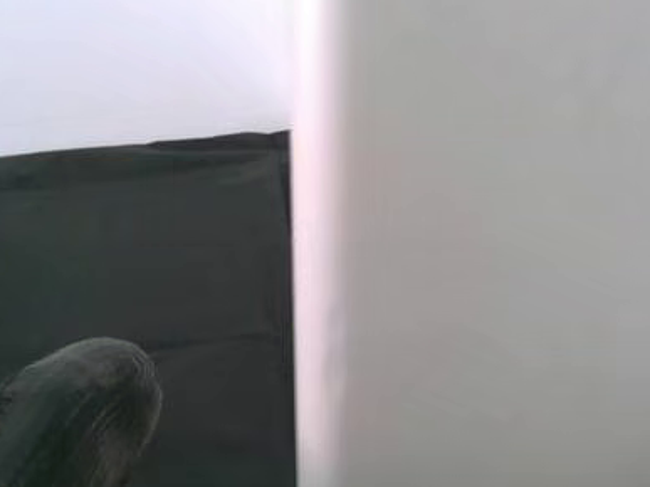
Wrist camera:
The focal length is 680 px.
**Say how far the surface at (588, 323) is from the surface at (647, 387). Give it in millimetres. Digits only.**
9

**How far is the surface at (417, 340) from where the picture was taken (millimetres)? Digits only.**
61

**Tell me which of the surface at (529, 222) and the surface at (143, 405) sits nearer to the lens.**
surface at (529, 222)

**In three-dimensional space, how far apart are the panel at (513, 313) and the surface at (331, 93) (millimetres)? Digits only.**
25

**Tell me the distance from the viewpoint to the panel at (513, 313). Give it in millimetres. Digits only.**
60

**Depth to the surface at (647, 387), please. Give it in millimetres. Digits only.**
62

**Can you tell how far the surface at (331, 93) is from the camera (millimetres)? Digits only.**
54

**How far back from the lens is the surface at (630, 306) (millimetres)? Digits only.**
60

